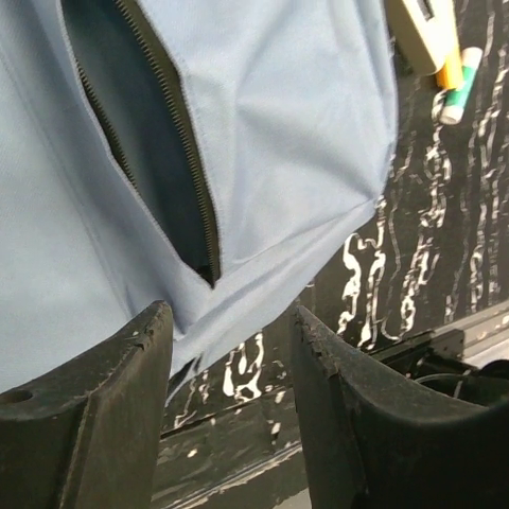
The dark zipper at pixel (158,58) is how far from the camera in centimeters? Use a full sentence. The depth at the dark zipper at pixel (158,58) is 17.1 cm.
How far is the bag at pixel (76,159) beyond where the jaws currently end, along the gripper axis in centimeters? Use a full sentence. Ignoring sideways offset, the bag at pixel (76,159) is ahead of the fingertips along the gripper's axis by 8.7 cm.
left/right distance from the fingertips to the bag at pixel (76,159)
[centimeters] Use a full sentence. In the left-right direction, the bag at pixel (76,159) is displaced from the claw by 7.1 cm to the left.
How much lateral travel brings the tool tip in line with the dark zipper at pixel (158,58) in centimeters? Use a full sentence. Laterally, the dark zipper at pixel (158,58) lies away from the gripper tips by 2.7 cm to the left.
